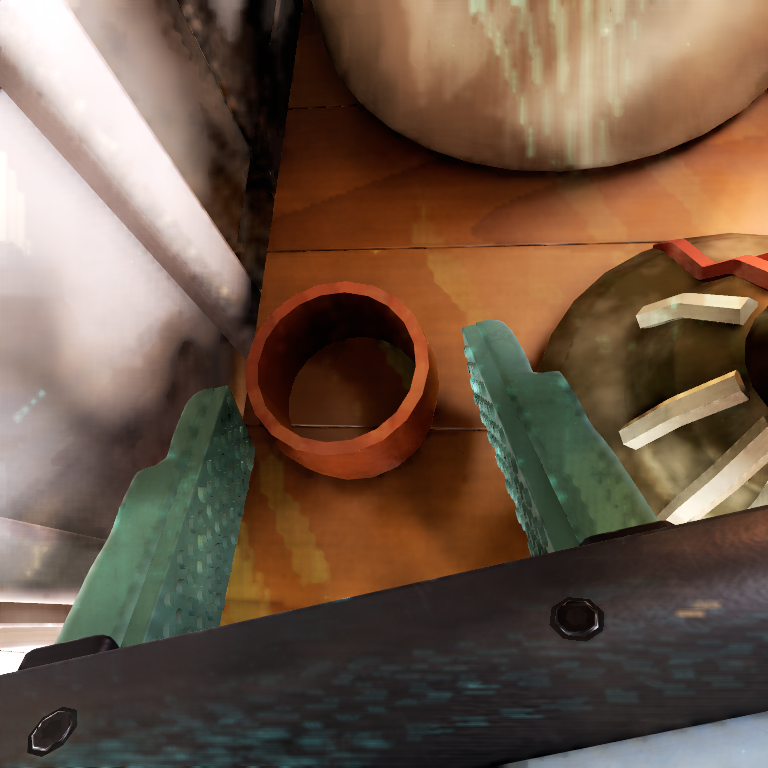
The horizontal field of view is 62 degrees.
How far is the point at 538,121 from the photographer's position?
0.546 ft

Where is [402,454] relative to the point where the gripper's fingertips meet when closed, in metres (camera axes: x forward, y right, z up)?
(0.002, 0.012, -0.016)

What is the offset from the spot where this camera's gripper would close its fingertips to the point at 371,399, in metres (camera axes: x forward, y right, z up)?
(0.019, 0.004, -0.003)

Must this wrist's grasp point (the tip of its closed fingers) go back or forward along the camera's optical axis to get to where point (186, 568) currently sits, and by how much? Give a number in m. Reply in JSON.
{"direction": "back", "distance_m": 0.049}

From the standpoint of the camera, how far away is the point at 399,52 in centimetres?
16.4

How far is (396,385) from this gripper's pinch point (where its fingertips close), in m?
0.022

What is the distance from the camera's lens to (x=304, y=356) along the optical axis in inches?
6.94

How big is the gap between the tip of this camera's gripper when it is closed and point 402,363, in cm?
2.6

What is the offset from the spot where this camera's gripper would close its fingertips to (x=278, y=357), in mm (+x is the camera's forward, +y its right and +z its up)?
(11, -20, 8)

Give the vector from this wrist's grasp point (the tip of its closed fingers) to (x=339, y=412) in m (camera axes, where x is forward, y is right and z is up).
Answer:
(0.019, -0.005, -0.006)

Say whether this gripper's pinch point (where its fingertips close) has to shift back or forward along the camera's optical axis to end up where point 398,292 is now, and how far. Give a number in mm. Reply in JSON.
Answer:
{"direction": "forward", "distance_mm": 30}

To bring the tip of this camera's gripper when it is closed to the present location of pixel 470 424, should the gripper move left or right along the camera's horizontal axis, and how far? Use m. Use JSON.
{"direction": "right", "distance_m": 0.030}

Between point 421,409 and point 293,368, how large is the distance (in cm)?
4.5

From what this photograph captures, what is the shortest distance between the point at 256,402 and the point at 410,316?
4.1 centimetres

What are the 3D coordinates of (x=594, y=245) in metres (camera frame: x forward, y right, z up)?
(0.179, 0.059, 0.039)

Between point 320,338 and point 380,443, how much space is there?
0.149 feet

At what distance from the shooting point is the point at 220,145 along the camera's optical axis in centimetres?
23.2

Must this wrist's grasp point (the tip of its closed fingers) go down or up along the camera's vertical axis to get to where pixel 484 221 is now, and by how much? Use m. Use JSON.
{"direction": "up", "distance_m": 0.050}

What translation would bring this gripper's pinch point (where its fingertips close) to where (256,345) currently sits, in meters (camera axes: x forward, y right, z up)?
(0.001, -0.024, 0.011)

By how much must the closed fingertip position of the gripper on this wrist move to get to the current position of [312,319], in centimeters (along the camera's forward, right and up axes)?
(1.2, -1.1, 1.8)
